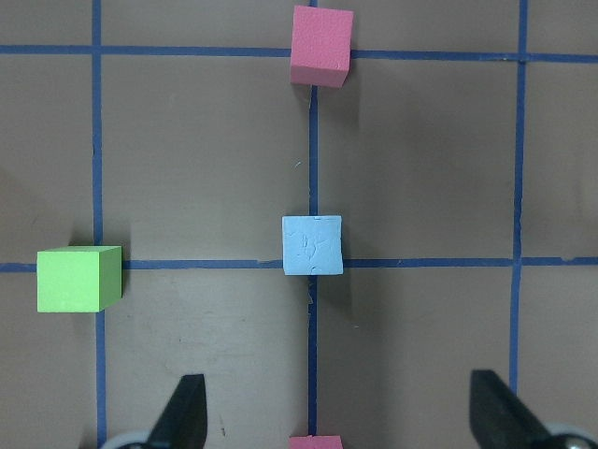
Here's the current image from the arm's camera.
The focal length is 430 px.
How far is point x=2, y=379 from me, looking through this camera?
48.7 centimetres
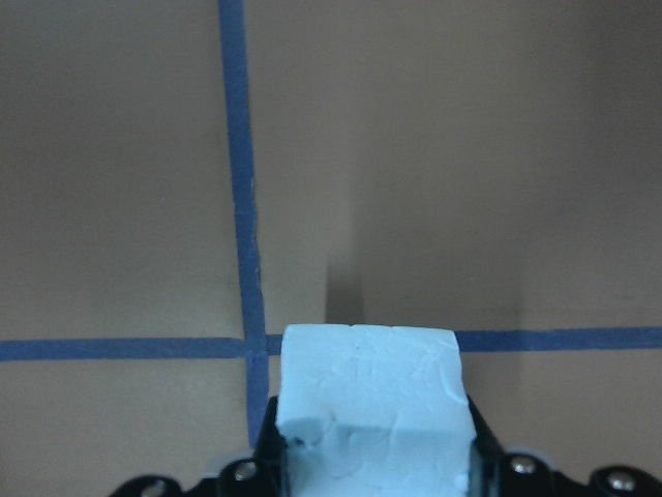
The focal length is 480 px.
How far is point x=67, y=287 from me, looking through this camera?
21.8 centimetres
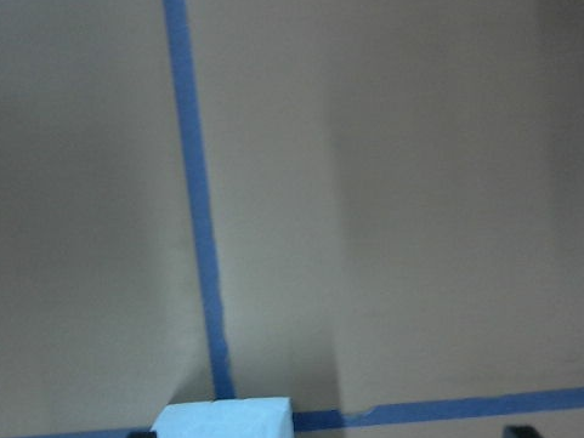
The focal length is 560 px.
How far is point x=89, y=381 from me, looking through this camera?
27.8 centimetres
